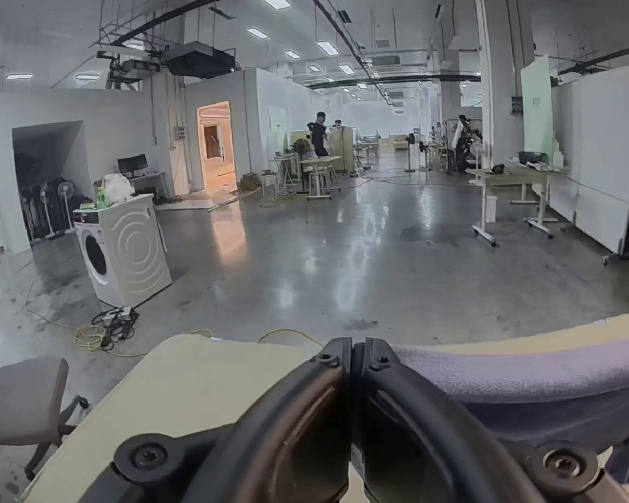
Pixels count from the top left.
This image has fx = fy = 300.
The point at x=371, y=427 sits 3.3 inches from the camera.
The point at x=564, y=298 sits 60.7 inches from the camera.
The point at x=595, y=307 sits 52.7 inches from the camera.
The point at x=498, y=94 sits 165.2 inches from the camera.
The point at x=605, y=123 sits 64.4 inches from the camera.
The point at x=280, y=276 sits 103.9 inches from the camera.
